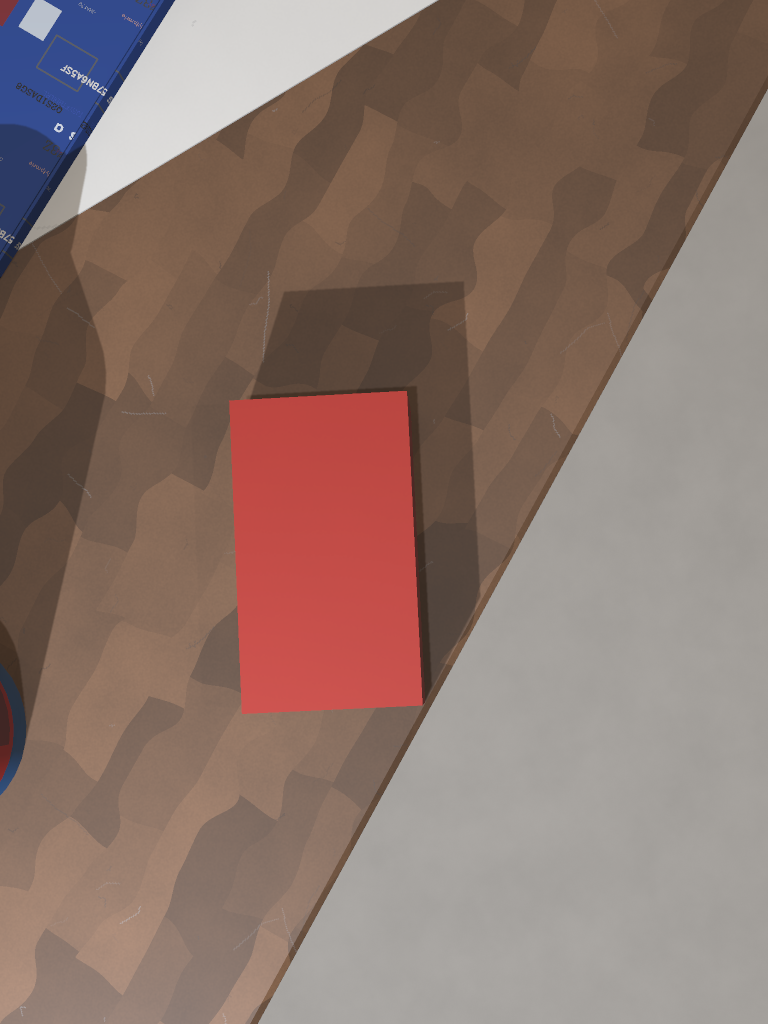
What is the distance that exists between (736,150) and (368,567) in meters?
1.08

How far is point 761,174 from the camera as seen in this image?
145.4 cm

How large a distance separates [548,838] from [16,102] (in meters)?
1.01

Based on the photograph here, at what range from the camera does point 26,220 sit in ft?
1.71

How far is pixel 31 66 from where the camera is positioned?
52.5cm

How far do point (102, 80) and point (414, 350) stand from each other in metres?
0.13

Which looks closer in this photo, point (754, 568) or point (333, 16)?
point (333, 16)

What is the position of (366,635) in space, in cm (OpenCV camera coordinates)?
(-0.5, 3.6, 48.1)

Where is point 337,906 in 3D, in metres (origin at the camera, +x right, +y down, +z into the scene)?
(-0.040, 0.337, 1.418)

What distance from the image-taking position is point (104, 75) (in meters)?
0.52

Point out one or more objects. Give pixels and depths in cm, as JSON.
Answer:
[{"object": "block", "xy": [326, 553], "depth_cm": 48.4}]

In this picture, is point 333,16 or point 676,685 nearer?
point 333,16

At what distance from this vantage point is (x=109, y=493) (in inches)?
20.58

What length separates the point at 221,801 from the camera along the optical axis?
513mm

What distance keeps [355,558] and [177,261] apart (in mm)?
118

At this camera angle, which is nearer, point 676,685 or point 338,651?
point 338,651

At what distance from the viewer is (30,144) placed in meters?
0.52

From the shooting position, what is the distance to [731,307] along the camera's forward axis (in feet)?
4.74
